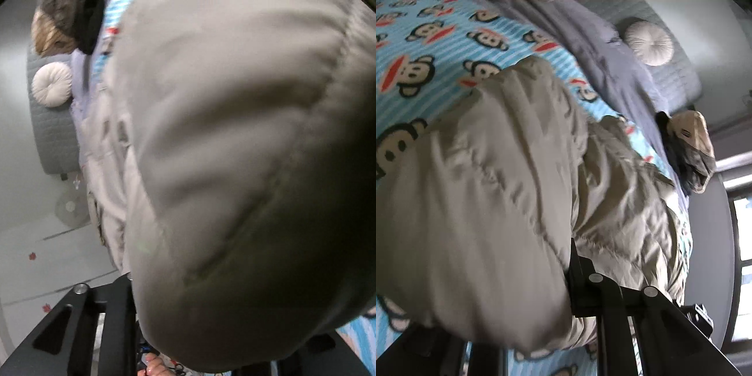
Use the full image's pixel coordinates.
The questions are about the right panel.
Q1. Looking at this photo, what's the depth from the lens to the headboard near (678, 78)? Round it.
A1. Estimated at 1.09 metres.

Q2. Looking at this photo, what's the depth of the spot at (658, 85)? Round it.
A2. Estimated at 1.21 metres.

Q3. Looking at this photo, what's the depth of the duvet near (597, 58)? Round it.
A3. Estimated at 0.49 metres.

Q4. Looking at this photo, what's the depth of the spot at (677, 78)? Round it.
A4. Estimated at 1.10 metres.

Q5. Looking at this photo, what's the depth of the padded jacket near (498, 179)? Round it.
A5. Estimated at 0.08 metres.

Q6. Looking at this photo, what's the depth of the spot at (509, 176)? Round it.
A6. Estimated at 0.09 metres.

